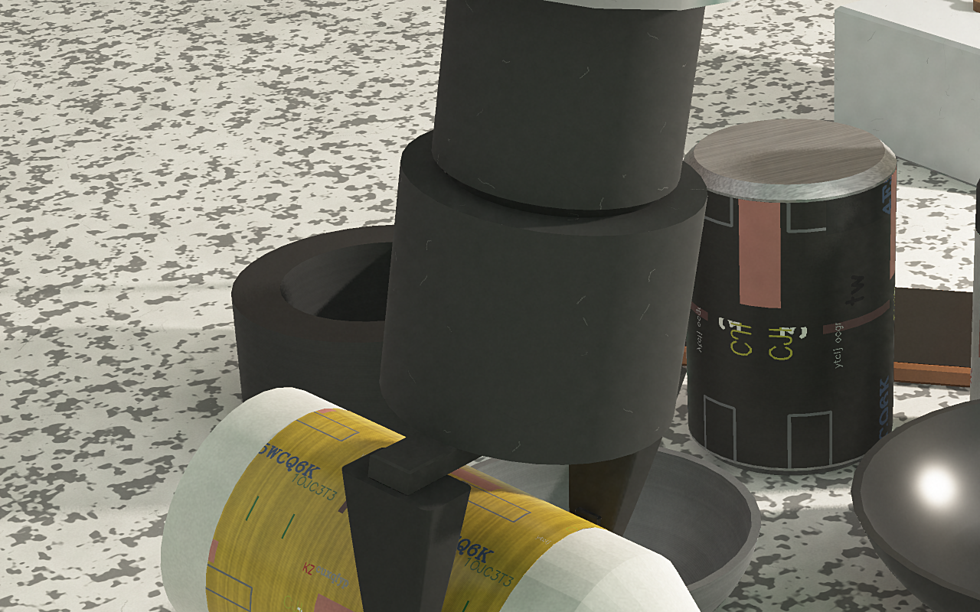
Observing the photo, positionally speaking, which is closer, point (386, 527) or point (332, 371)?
point (386, 527)

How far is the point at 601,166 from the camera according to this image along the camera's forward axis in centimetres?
48.4

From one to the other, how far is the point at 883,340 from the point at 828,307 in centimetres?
3.3

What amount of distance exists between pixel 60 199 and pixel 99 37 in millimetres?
262

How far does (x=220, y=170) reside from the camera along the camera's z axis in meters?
1.16

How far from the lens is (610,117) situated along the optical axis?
48.0cm

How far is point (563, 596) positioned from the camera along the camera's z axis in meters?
0.52

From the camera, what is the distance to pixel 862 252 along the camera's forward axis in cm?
81.5

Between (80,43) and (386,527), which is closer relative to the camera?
(386,527)

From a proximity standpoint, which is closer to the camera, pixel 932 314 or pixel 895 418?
pixel 895 418

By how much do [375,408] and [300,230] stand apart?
0.778ft

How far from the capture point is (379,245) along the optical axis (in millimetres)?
940

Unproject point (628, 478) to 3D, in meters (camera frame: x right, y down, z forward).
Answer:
(0.033, 0.041, 0.568)

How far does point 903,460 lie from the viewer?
2.576 feet

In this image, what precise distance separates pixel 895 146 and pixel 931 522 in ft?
1.24

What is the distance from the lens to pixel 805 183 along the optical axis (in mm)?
803

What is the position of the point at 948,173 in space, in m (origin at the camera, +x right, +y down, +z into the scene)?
(0.210, -0.061, 1.100)
